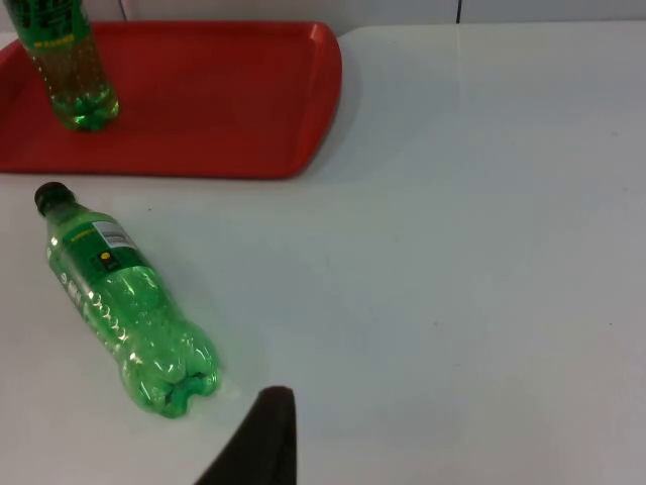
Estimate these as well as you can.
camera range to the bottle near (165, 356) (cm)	40.3
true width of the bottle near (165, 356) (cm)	5.7
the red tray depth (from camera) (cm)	65.3
